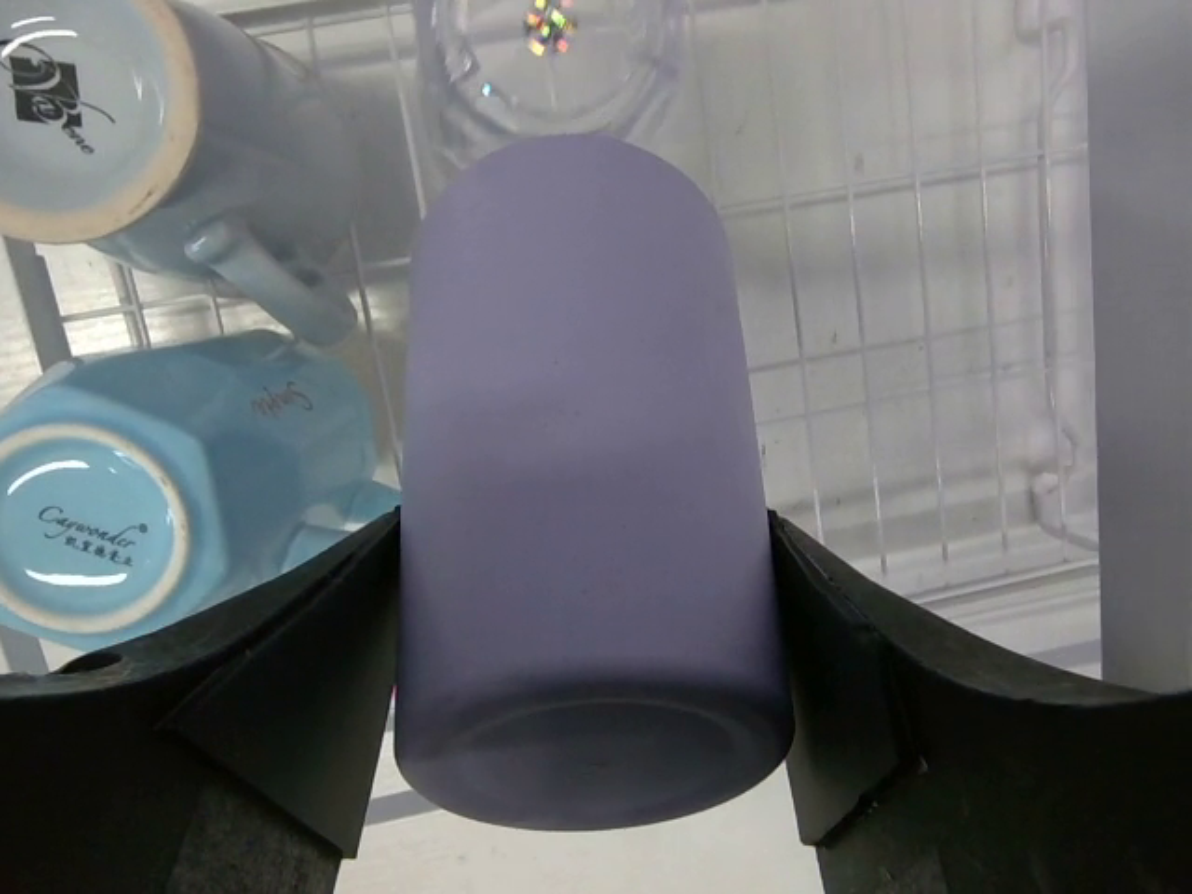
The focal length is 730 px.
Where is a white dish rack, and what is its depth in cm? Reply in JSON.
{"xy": [883, 149], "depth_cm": 31.5}
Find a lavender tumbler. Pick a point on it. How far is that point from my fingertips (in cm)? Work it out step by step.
Where the fingertips would meet: pixel (584, 534), depth ≈ 14.9 cm
Lavender tumbler: pixel (593, 675), depth ≈ 9.8 cm
Ahead = object depth - fingertip depth = 9.8 - 14.9 = -5.1 cm
Right of the fingertips ≈ 0.3 cm
Down from the fingertips ≈ 1.3 cm
Distance = sqrt(ahead^2 + right^2 + down^2) = sqrt((-5.1)^2 + 0.3^2 + 1.3^2) = 5.3 cm
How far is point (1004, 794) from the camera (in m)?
0.056
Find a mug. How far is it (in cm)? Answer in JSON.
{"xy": [168, 140], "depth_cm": 15.9}
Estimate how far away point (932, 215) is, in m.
0.322
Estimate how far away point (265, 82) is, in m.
0.194
